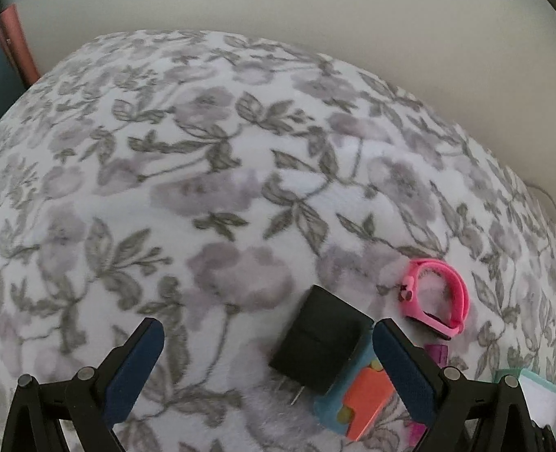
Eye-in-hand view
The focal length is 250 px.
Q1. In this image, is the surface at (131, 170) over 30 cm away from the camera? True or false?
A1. False

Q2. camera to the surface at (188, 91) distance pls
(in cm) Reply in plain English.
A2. The distance between the lens and the surface at (188, 91) is 24.1 cm.

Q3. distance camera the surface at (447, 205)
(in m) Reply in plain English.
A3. The camera sees the surface at (447, 205) at a depth of 0.202 m.

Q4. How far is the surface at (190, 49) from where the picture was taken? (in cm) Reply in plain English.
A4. The surface at (190, 49) is at a depth of 29.2 cm.

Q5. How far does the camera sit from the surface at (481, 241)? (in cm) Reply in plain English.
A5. The range from the camera to the surface at (481, 241) is 18.9 cm.

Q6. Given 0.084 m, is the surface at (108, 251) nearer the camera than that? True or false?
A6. False

